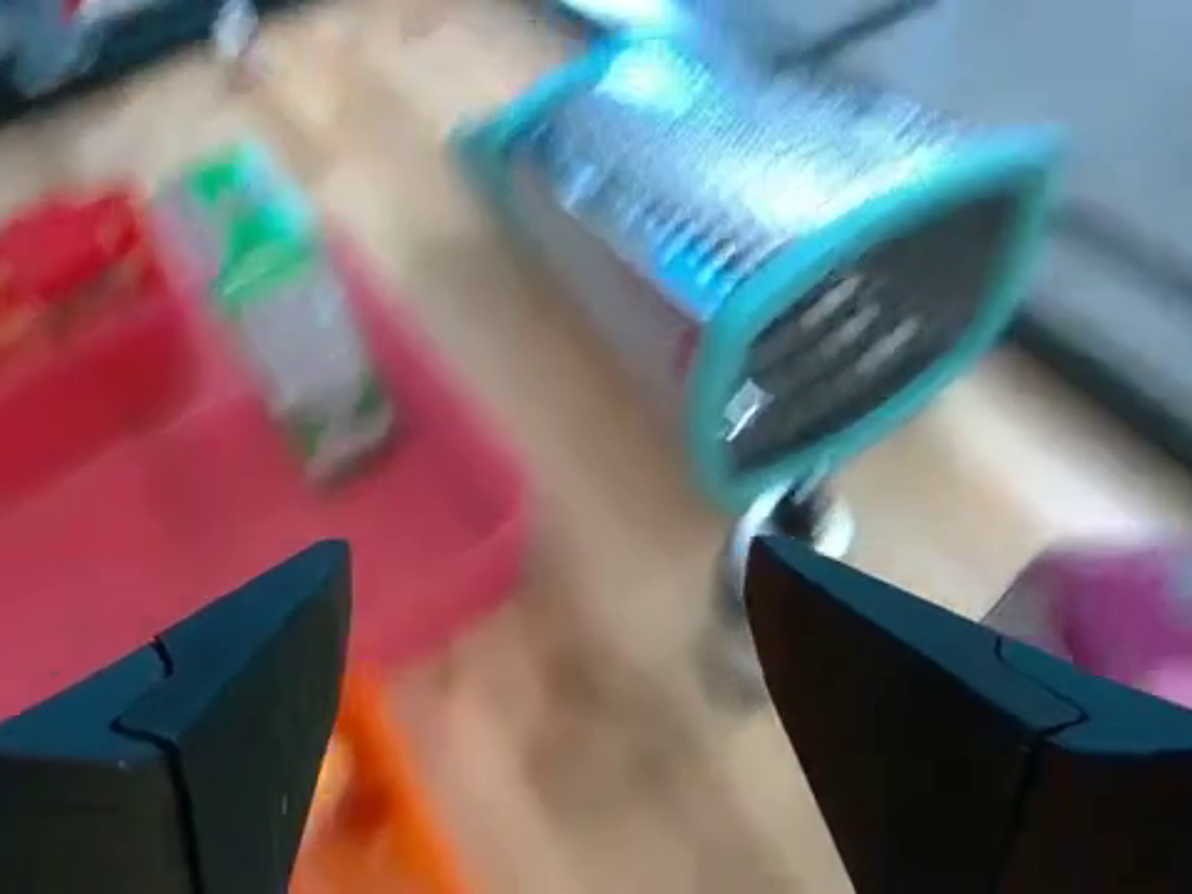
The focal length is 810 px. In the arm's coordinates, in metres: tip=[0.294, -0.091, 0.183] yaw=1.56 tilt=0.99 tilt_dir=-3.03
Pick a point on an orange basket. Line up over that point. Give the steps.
Orange basket: pixel (378, 853)
Where the gripper would land: (634, 838)
Offset right in the image ≈ -0.085 m
Offset up in the image ≈ -0.003 m
Image right, in the arm's axes = (cos(yaw), sin(yaw)) = (cos(1.56), sin(1.56)) = (0.011, 1.000)
Image up, in the arm's axes = (-sin(yaw), cos(yaw)) = (-1.000, 0.011)
Move = offset right × image right + offset up × image up = -0.085 × (0.011, 1.000) + (-0.003) × (-1.000, 0.011) = (0.002, -0.085) m
New position = tip + move = (0.294, -0.091) + (0.002, -0.085) = (0.296, -0.176) m
Length of the move = √(0.002² + (-0.085)²) = 0.085 m
Lined up before the move (within 0.02 m)? 0.085 ≥ 0.02, so no
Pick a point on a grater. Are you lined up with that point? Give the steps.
Grater: pixel (781, 224)
Where the gripper would land: (634, 838)
Offset right in the image ≈ 0.066 m
Offset up in the image ≈ 0.155 m
Image right, in the arm's axes = (cos(yaw), sin(yaw)) = (cos(1.56), sin(1.56)) = (0.011, 1.000)
Image up, in the arm's axes = (-sin(yaw), cos(yaw)) = (-1.000, 0.011)
Move = offset right × image right + offset up × image up = 0.066 × (0.011, 1.000) + 0.155 × (-1.000, 0.011) = (-0.154, 0.068) m
New position = tip + move = (0.294, -0.091) + (-0.154, 0.068) = (0.140, -0.023) m
Length of the move = √((-0.154)² + 0.068²) = 0.168 m
Lined up (within 0.02 m)? 0.168 ≥ 0.02, so no
